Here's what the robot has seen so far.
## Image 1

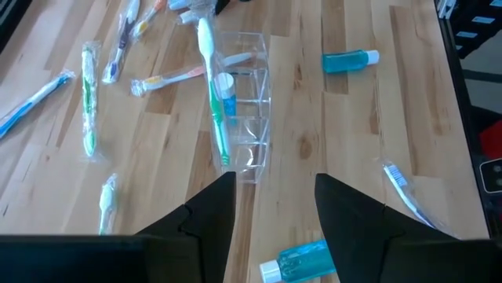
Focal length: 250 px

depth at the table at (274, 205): 13.1 inches
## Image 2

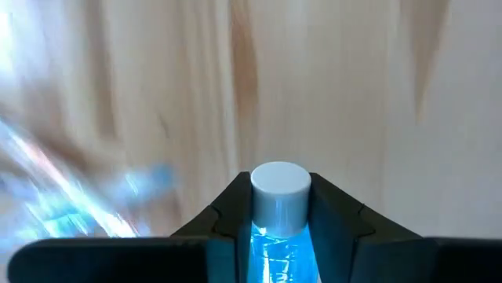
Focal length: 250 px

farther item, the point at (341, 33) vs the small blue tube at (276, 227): The point at (341, 33)
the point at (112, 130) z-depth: 7.3 inches
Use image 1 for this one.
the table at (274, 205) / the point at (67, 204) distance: 10.2 inches
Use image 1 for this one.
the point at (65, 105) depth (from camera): 14.2 inches
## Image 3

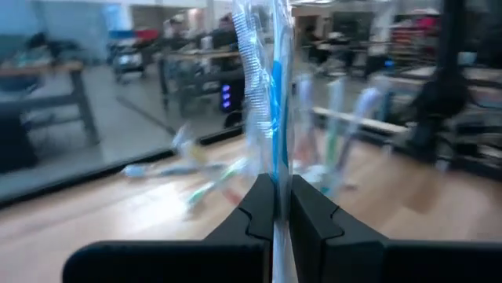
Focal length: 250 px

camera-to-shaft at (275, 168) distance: 3.9 inches
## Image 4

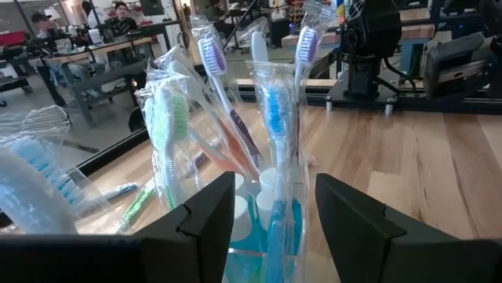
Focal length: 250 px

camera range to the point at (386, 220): 2.6 inches
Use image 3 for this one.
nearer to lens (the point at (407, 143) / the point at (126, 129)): The point at (407, 143)
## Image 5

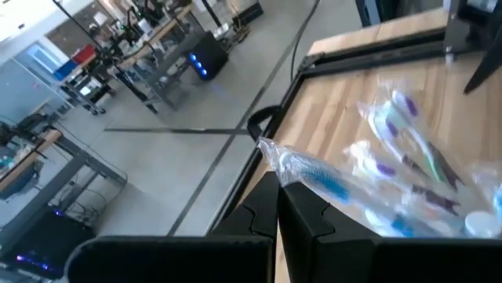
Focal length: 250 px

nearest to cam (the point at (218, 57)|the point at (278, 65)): The point at (278, 65)
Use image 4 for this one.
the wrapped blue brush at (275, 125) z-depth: 5.4 inches
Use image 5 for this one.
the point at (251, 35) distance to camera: 161.6 inches
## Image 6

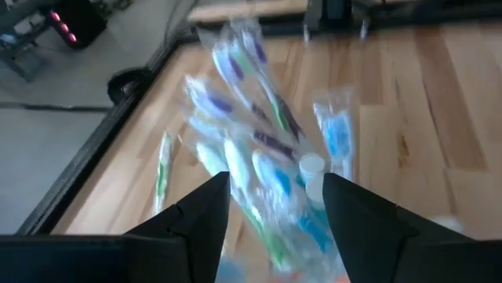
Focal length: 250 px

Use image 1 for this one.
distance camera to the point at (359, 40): 17.6 inches
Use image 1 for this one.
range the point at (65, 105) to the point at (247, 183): 11.1 inches
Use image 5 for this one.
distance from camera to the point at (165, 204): 91.4 inches
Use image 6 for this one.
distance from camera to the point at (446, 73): 14.9 inches
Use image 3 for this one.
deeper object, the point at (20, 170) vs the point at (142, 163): The point at (20, 170)
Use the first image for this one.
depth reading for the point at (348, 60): 16.0 inches
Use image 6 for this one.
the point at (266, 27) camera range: 21.9 inches
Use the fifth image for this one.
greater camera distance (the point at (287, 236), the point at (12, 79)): The point at (12, 79)
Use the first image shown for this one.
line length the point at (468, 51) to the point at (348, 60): 19.6 inches
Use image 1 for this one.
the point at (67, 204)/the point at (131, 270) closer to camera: The point at (131, 270)
